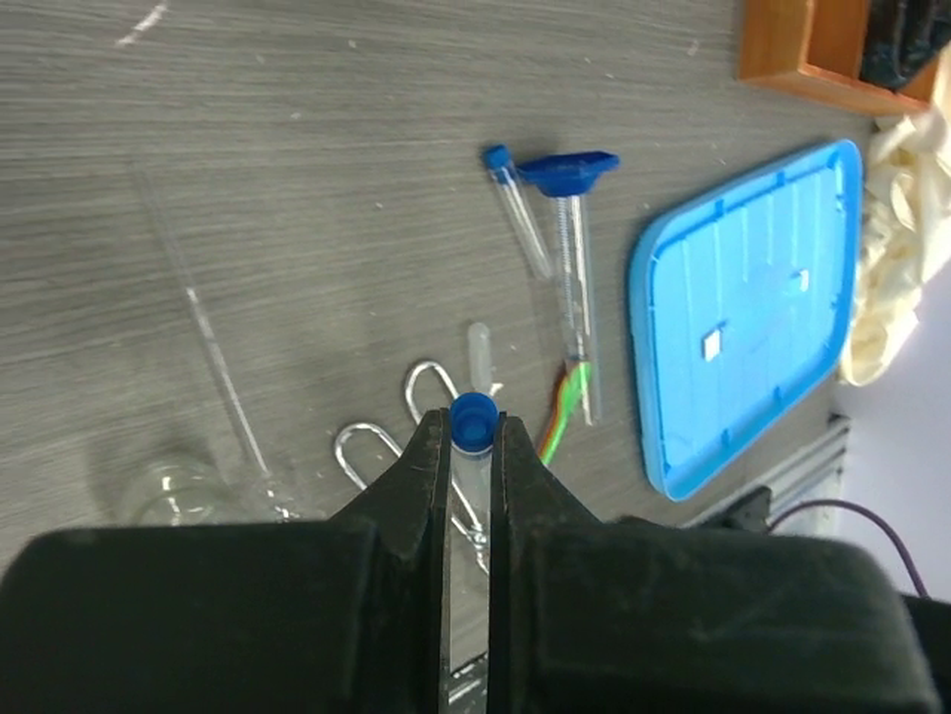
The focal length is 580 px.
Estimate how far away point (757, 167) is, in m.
0.482
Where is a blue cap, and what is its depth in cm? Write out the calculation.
Location: (473, 412)
Opposite edges: (450, 422), (497, 422)
Size in pixels = 497 − 450 = 47 px
Real size ≈ 1.1 cm
Distance from the camera = focal length × real size / size in pixels = 580 × 1.1 / 47 = 13.6 cm
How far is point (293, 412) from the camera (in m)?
0.279
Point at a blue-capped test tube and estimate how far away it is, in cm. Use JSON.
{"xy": [497, 156], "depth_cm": 30.7}
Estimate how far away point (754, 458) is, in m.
0.597
